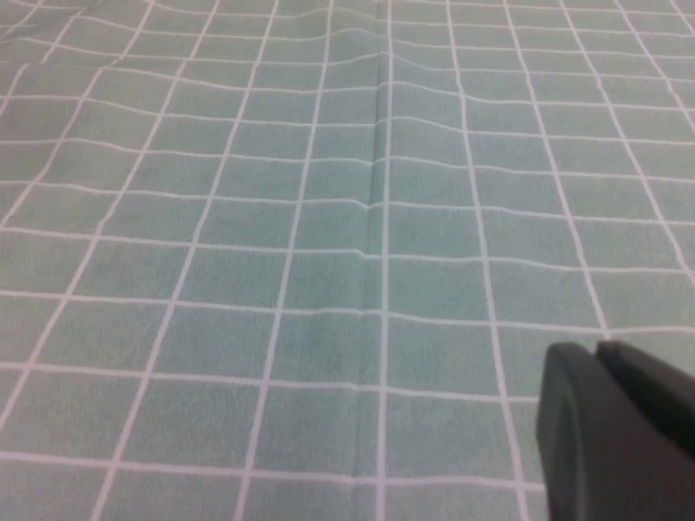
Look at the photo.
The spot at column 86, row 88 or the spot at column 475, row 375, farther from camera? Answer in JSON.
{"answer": "spot at column 86, row 88"}
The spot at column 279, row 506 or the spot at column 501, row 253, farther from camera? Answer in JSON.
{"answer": "spot at column 501, row 253"}
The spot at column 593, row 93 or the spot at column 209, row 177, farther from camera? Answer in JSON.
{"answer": "spot at column 593, row 93"}
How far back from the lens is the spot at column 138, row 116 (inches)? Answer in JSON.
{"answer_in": 15.1}
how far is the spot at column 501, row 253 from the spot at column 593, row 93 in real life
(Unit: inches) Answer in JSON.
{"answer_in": 6.7}
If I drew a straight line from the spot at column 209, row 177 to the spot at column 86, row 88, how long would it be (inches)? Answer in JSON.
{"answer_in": 5.0}
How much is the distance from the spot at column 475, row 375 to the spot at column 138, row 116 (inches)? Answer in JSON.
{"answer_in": 9.9}
